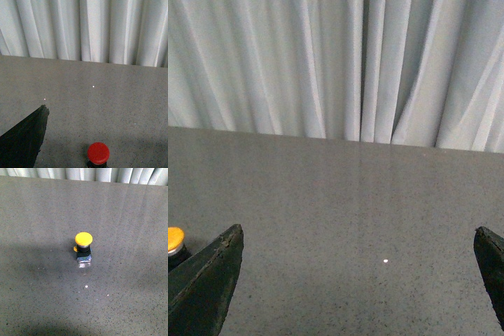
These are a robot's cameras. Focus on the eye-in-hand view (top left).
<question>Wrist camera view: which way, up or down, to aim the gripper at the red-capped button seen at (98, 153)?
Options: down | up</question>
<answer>down</answer>
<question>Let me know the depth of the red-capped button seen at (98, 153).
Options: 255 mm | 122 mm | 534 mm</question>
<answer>255 mm</answer>
